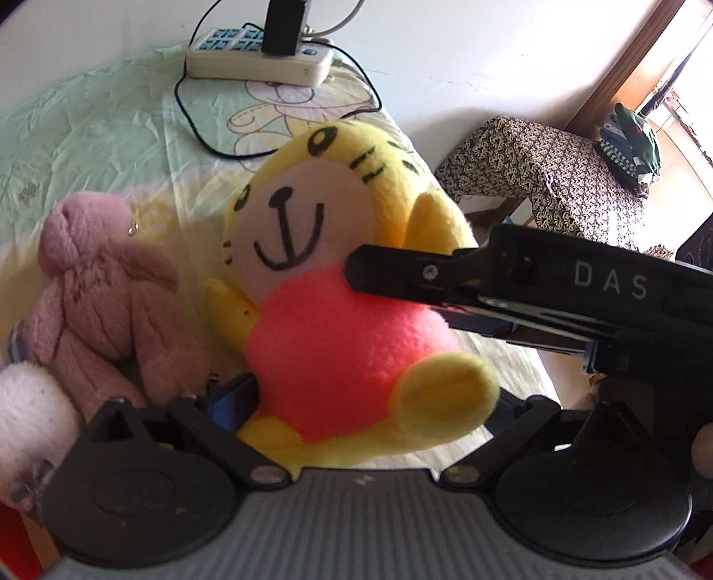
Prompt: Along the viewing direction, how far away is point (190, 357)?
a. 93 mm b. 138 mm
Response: b

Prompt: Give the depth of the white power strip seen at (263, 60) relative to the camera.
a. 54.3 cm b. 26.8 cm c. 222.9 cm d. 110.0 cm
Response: b

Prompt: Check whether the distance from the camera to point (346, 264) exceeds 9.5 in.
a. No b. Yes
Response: a

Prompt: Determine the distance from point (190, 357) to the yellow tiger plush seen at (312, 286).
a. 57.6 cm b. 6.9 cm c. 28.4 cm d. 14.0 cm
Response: b

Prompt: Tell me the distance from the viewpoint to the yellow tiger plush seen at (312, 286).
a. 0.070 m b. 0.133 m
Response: b

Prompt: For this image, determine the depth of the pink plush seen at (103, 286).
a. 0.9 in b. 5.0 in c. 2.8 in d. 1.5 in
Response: b

